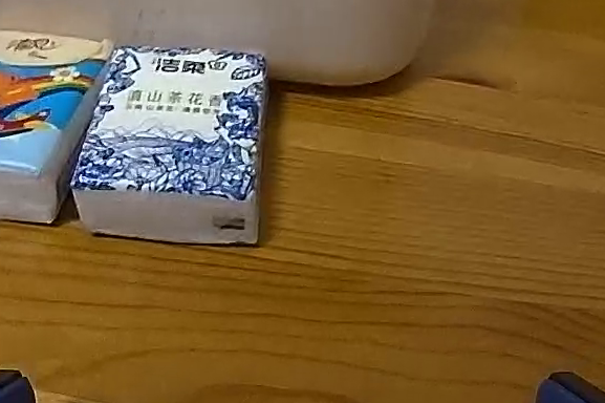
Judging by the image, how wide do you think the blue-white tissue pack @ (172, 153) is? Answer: 4.7 cm
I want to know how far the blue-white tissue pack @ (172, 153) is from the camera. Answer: 20.2 cm
